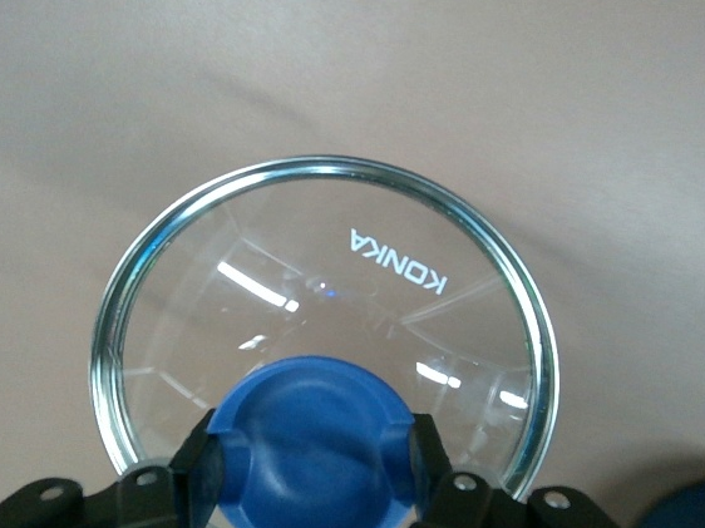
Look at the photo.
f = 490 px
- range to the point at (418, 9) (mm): 305
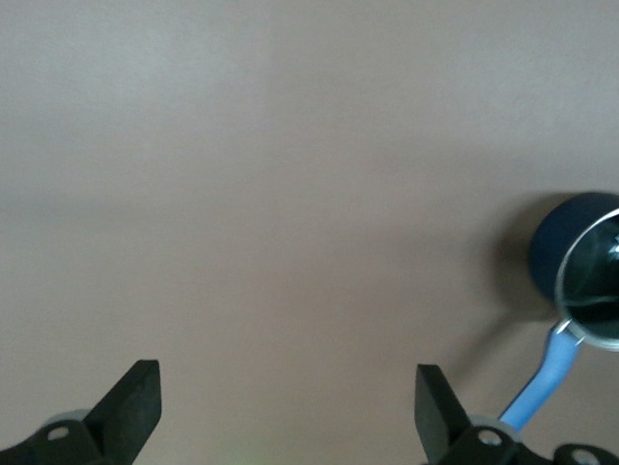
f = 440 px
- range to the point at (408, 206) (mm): 535
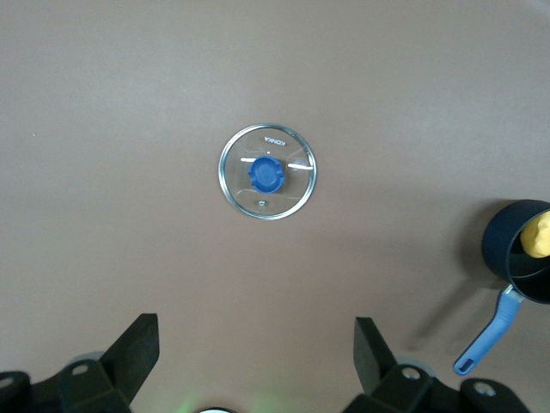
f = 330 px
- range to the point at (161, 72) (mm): 571
